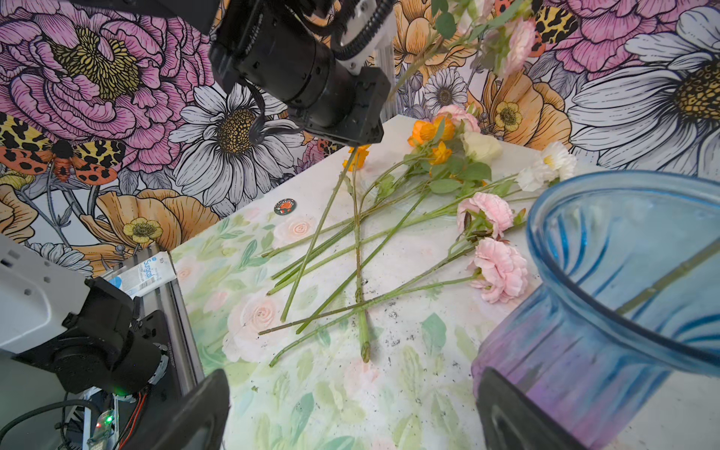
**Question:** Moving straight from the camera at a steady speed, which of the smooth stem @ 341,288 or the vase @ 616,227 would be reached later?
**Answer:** the smooth stem

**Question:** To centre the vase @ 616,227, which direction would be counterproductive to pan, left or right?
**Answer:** left

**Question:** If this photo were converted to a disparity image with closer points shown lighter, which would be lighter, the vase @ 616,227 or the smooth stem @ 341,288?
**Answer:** the vase

